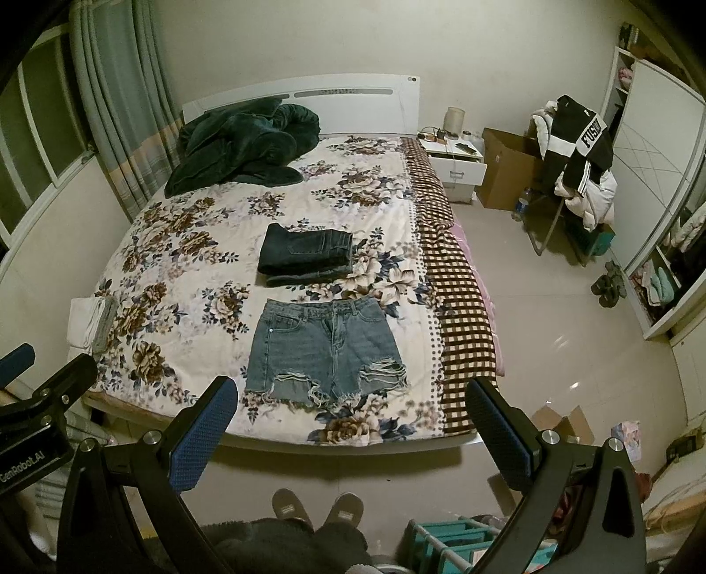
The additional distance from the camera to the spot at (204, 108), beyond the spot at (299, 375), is 91.1 cm.
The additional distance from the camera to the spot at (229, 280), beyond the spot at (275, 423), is 36.3 cm.
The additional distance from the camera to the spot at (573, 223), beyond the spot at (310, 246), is 60.8 cm.
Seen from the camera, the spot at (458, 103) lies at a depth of 161.9 cm.
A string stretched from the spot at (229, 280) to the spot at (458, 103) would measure 205.5 cm.
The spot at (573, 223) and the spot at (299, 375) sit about 223.0 cm from each other.
